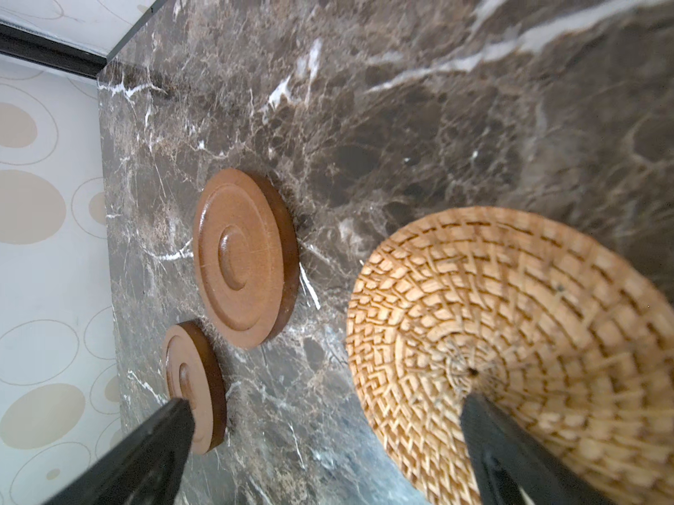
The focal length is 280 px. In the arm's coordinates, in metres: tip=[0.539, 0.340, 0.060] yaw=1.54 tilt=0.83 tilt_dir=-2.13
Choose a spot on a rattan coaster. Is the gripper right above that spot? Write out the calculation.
Rattan coaster: at (514, 341)
Where the gripper would land: (382, 372)
Gap right in the picture ≈ 0.046 m
Gap up in the picture ≈ 0.025 m
Picture right, in the arm's axes = (cos(yaw), sin(yaw)) = (cos(1.54), sin(1.54)) = (0.031, 1.000)
Picture up, in the arm's axes = (-sin(yaw), cos(yaw)) = (-1.000, 0.031)
Move = gap right * picture right + gap up * picture up = 0.046 * (0.031, 1.000) + 0.025 * (-1.000, 0.031) = (-0.024, 0.047) m
New position = tip + move = (0.539, 0.340) + (-0.024, 0.047) = (0.515, 0.387) m
Distance to move = sqrt((-0.024)^2 + 0.047^2) = 0.053 m
Lined up (within 0.02 m)? 0.053 >= 0.02, so no
